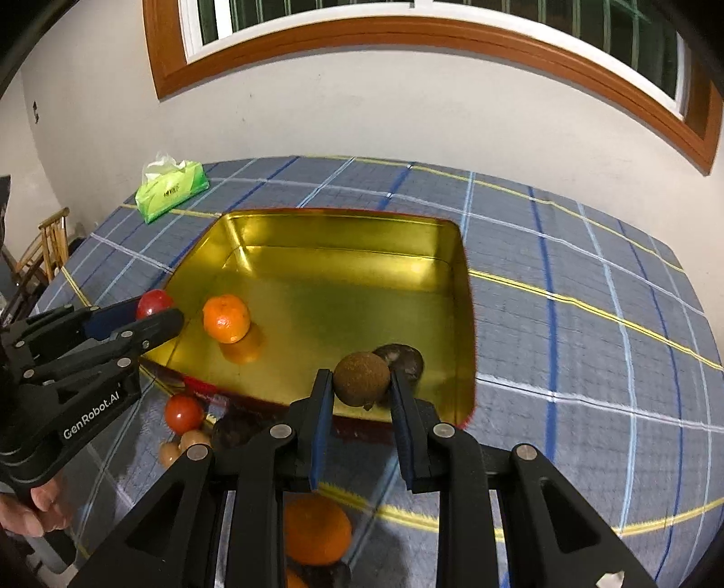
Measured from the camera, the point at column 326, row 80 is 44.3 centimetres away.
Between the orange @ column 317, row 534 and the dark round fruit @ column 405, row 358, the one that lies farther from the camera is the dark round fruit.
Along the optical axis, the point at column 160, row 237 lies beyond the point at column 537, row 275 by 8.0 centimetres.
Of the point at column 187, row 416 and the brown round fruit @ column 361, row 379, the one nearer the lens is the brown round fruit @ column 361, row 379.
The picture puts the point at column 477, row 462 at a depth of 6.1 centimetres.
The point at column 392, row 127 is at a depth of 49.4 centimetres.
